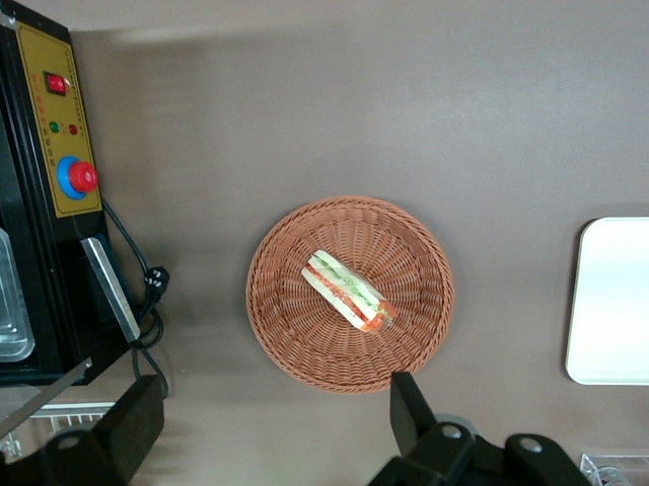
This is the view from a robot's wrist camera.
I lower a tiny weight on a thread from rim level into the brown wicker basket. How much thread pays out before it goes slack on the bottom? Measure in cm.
4.0

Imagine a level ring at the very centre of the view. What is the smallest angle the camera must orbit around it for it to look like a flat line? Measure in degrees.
79

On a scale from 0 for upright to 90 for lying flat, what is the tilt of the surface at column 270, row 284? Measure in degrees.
41

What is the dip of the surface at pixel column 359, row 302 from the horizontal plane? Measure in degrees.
47

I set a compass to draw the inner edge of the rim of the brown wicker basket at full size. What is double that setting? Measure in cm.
27.3

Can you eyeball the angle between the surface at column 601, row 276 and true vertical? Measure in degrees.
90

